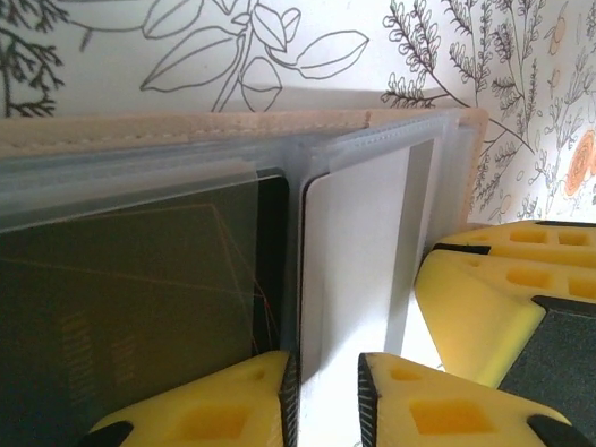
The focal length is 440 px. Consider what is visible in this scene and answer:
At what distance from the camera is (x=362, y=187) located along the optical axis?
0.10 metres

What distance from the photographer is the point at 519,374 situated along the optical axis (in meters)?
0.10

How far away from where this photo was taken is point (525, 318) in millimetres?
93

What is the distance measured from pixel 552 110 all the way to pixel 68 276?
7.57 inches

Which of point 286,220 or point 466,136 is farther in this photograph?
point 466,136

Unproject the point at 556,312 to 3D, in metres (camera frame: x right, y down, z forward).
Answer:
(0.054, 0.019, 0.088)

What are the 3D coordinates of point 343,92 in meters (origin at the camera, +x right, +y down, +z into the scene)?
(0.010, -0.028, 0.093)

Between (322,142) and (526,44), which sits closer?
(322,142)

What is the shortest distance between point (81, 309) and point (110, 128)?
1.05 inches

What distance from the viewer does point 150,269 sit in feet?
0.24

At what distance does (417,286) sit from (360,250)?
3.8 centimetres

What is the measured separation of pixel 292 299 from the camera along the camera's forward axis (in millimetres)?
94

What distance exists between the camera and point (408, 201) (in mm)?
115

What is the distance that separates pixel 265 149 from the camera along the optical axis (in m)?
0.08

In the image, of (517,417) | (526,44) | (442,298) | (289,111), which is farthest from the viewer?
(526,44)

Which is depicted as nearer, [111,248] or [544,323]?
[111,248]

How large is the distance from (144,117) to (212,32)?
17 mm

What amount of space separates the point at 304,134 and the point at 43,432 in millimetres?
66

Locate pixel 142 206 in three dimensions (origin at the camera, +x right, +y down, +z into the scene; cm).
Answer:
(-2.4, -0.3, 6.8)

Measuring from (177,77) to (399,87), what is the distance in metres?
0.06

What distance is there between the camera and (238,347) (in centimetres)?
8.9

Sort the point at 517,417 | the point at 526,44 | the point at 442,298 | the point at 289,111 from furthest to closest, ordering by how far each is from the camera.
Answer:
the point at 526,44
the point at 442,298
the point at 289,111
the point at 517,417

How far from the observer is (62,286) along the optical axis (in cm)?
6.4
